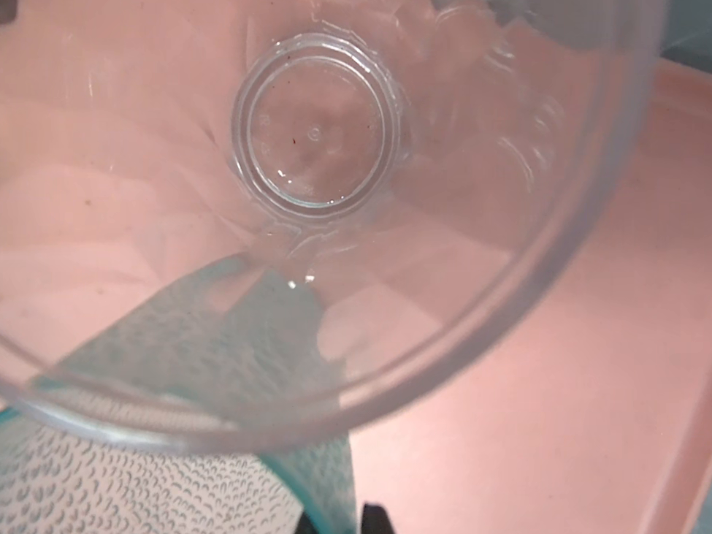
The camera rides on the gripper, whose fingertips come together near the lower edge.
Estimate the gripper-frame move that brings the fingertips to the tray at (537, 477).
right by 0.081 m; down by 0.076 m; forward by 0.074 m
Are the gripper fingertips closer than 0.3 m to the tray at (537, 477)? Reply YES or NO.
YES
